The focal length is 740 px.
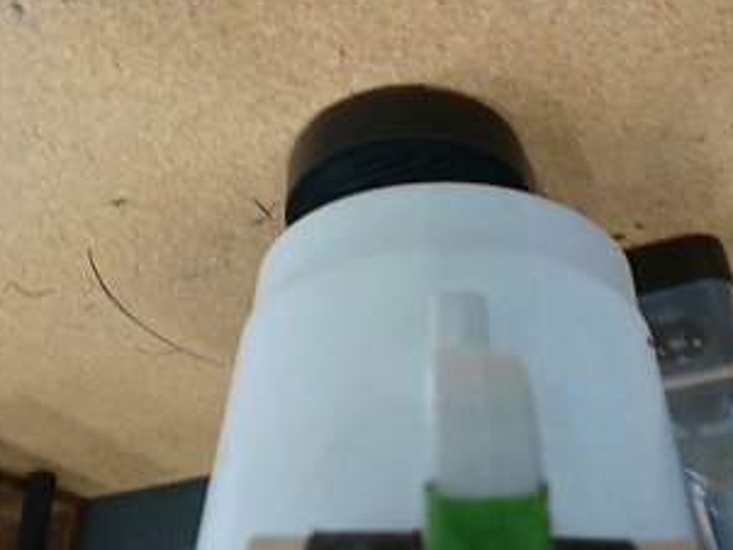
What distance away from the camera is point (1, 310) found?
492 millimetres

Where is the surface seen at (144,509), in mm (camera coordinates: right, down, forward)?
(-231, 245, 789)

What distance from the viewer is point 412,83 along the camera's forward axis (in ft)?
1.069

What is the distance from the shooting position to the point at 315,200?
34.6 centimetres

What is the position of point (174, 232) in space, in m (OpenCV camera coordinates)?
(-0.107, -0.024, 0.420)

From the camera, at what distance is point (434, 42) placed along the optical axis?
12.12 inches

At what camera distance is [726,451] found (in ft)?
1.135

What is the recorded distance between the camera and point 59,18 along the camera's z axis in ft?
0.986

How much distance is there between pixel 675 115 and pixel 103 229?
0.302m

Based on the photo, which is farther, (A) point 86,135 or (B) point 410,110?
(A) point 86,135

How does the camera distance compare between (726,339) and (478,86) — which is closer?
(478,86)

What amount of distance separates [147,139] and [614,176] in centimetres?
23.1

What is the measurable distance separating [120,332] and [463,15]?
334 mm

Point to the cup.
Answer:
[373,327]

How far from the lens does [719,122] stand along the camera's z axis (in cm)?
34.4

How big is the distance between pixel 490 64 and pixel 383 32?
49 millimetres

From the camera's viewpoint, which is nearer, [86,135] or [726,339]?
[86,135]

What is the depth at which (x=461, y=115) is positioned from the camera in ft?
1.054
